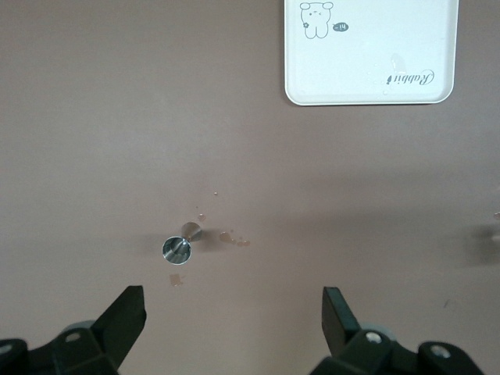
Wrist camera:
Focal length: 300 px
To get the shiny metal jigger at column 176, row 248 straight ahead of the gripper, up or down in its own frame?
Down
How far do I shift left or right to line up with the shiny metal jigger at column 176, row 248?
11.6 centimeters to the left
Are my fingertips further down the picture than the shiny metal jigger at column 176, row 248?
Yes
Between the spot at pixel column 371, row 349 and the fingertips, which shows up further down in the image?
The spot at pixel column 371, row 349
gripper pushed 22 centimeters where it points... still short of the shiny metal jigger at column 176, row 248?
Yes
